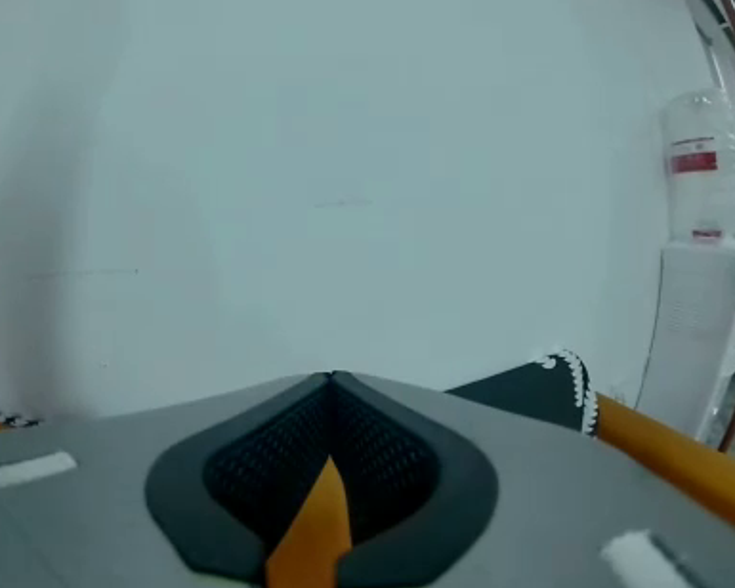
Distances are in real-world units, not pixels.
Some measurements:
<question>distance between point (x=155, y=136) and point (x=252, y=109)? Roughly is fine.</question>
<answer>About 6 inches.</answer>
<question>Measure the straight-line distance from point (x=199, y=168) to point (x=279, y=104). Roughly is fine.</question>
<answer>It comes to 6 inches.</answer>
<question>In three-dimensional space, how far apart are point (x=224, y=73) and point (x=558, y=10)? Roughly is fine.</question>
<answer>About 32 inches.</answer>
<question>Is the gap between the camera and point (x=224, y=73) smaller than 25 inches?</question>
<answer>Yes</answer>
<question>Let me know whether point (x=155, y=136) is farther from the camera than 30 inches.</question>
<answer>No</answer>
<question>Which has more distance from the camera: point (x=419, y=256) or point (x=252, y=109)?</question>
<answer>Probably point (x=419, y=256).</answer>
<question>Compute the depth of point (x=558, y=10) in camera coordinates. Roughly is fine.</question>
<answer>Maybe 18 inches.</answer>
